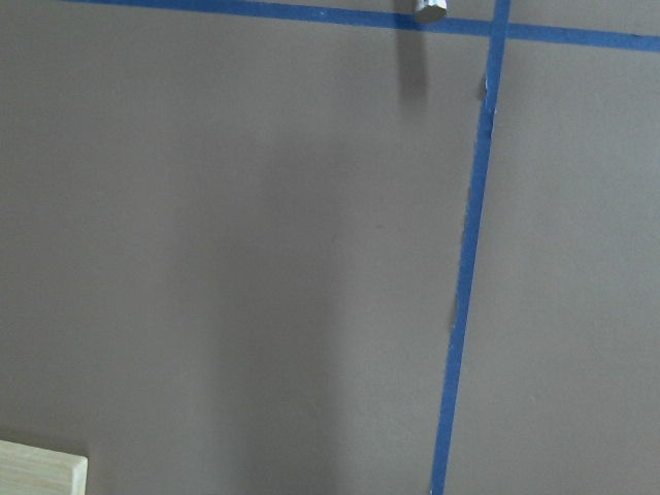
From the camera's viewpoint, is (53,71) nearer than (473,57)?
No

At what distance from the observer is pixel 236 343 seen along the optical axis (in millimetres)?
345

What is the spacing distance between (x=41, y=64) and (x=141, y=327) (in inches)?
8.04

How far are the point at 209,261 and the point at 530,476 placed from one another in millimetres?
272

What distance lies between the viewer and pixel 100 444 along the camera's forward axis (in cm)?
35.9

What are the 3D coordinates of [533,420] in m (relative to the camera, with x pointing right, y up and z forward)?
(0.140, -0.121, 0.329)

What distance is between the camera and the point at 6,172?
35.2 centimetres

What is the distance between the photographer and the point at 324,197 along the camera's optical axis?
1.091ft

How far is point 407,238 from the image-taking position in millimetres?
329

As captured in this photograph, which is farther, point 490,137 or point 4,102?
point 4,102

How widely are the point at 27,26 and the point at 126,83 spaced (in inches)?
3.37

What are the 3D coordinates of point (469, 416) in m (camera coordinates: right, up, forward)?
(0.097, -0.119, 0.333)

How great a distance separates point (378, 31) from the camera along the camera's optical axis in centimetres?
32.2

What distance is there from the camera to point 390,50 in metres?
0.322

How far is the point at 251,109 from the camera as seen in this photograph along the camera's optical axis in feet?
1.092

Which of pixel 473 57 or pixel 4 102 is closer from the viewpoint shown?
pixel 473 57

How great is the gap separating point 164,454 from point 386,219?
239 millimetres

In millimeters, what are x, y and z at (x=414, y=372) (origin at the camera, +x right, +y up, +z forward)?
(58, -89, 335)

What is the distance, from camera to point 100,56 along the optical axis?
340 millimetres

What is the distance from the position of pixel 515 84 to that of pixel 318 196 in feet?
0.496

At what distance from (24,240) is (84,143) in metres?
0.086
